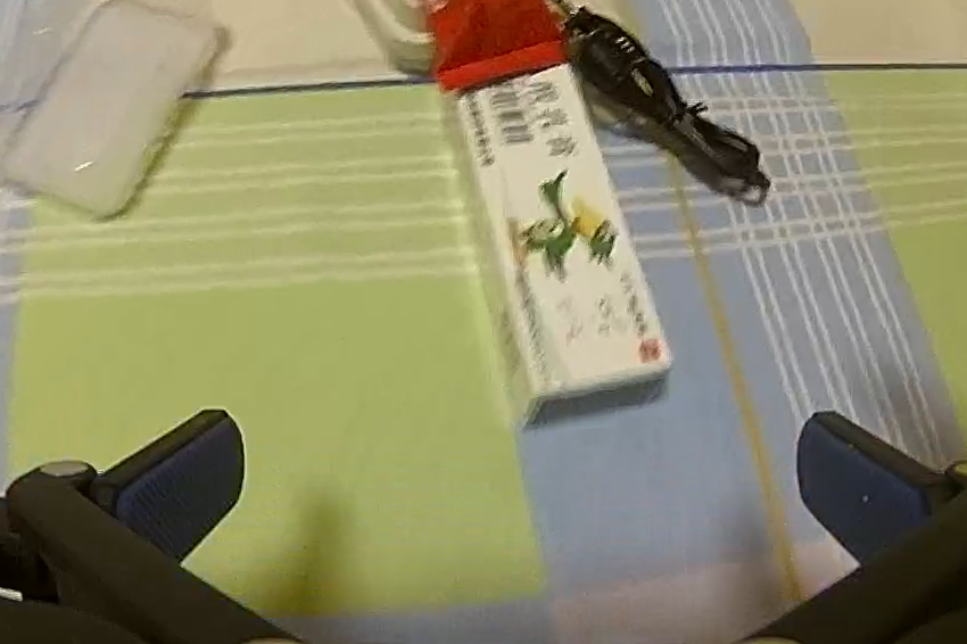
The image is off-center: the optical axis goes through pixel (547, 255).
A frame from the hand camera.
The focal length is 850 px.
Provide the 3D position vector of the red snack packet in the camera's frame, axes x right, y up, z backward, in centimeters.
[-1.0, 6.2, -25.9]
